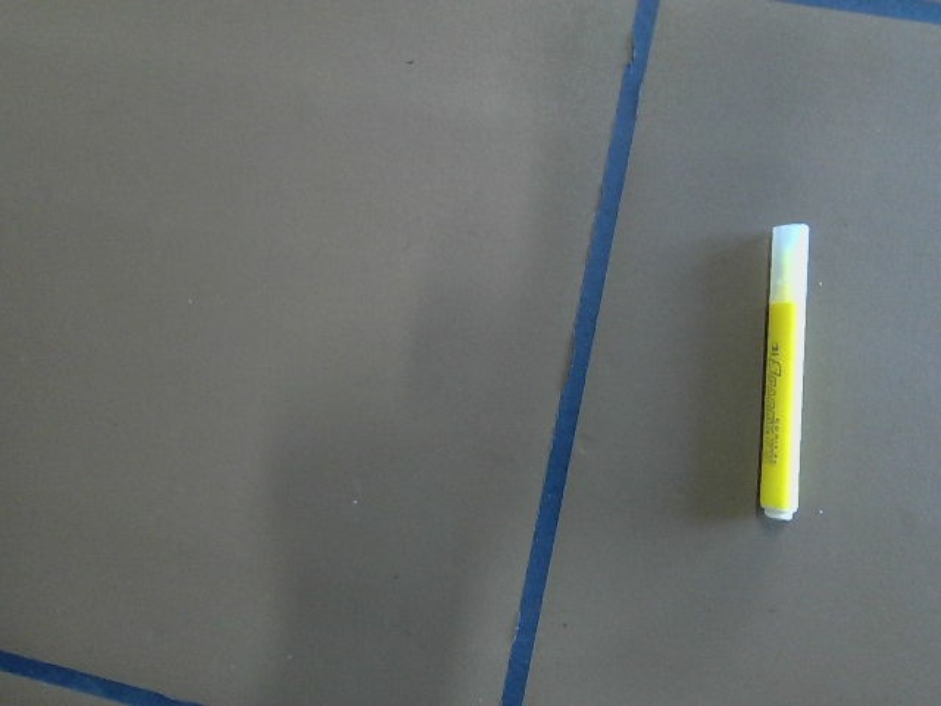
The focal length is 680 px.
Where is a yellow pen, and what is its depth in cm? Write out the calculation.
Pixel: (782, 372)
Edges: (777, 519), (788, 225)
Apparent size = √((788 − 777)² + (519 − 225)²) = 294 px
Actual size ≈ 13.4 cm
Depth = focal length × actual size ÷ apparent size = 680 × 13.4 ÷ 294 = 31.0 cm
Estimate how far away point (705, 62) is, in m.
0.33
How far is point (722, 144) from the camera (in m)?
0.33
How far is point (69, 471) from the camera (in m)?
0.35
